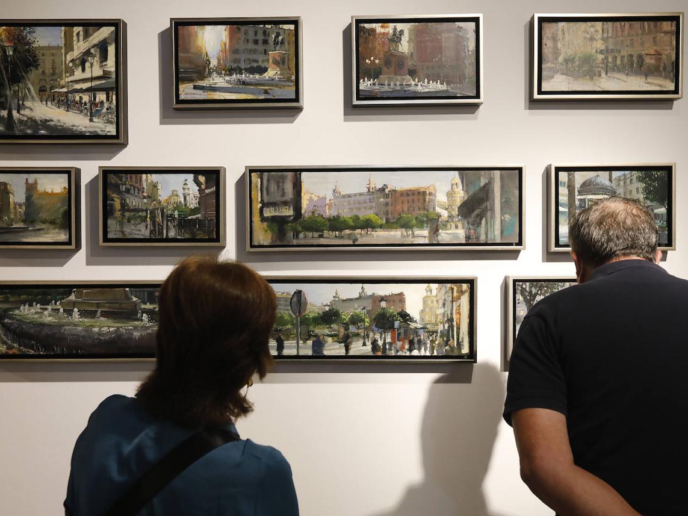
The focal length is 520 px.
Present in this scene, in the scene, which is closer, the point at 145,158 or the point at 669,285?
the point at 669,285

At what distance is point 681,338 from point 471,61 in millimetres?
1081

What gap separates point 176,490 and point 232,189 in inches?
44.2

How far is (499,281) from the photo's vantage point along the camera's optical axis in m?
1.77

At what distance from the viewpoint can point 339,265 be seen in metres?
1.77

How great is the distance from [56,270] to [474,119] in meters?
1.51

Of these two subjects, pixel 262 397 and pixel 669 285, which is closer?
pixel 669 285

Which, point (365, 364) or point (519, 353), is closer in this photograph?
point (519, 353)

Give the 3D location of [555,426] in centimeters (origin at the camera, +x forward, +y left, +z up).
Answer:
(111, -45, -36)

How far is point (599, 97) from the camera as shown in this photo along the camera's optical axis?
1759mm

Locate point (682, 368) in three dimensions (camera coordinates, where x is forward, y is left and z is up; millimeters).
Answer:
(1085, -696, -227)

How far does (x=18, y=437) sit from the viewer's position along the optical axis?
1748mm

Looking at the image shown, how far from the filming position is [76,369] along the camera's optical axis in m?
1.76

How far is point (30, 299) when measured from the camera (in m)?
1.74

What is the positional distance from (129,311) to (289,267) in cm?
56

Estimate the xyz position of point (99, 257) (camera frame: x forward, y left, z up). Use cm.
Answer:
(176, 83, 0)

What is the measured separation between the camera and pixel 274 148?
5.79 feet

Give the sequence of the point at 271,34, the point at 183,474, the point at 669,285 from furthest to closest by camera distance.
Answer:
the point at 271,34 > the point at 669,285 > the point at 183,474

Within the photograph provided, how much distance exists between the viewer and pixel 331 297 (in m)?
1.75

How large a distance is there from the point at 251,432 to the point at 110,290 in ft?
2.21

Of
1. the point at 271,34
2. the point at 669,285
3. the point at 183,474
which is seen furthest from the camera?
the point at 271,34

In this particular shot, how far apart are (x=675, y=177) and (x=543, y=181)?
426 millimetres

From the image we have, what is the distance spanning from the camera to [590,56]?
1.76m
